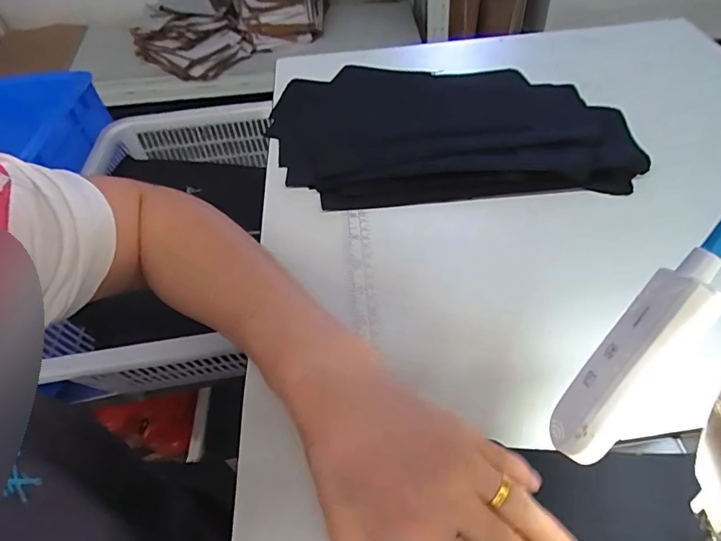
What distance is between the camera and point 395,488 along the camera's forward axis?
183 millimetres

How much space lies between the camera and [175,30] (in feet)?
5.589

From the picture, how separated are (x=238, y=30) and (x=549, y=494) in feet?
6.460

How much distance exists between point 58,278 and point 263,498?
0.533 feet

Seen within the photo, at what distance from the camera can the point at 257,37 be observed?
5.855ft

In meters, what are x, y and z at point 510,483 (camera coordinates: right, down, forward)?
(0.069, 0.098, 0.199)

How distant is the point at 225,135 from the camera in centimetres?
74.1

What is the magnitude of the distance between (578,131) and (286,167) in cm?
27.0

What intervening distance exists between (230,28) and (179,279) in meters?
1.777

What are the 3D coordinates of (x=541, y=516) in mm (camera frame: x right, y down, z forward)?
(83, 113, 198)

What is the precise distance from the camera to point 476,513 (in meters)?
0.186

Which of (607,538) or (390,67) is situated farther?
(390,67)

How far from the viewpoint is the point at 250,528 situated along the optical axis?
0.233 metres

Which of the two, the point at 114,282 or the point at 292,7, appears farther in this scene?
the point at 292,7

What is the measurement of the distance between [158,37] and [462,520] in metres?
2.016

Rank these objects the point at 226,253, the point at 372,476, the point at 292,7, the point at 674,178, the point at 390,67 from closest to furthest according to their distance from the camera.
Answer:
the point at 372,476, the point at 226,253, the point at 674,178, the point at 390,67, the point at 292,7

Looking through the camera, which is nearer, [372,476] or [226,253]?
[372,476]

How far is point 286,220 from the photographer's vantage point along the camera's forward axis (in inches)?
14.72

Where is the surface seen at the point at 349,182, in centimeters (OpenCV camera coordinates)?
(-0.9, -7.6, 38.8)

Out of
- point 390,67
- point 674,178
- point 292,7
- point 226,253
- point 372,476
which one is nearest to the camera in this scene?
point 372,476

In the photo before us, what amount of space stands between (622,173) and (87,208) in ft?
1.280

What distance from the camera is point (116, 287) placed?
1.032 ft

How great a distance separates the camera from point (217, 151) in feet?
2.479
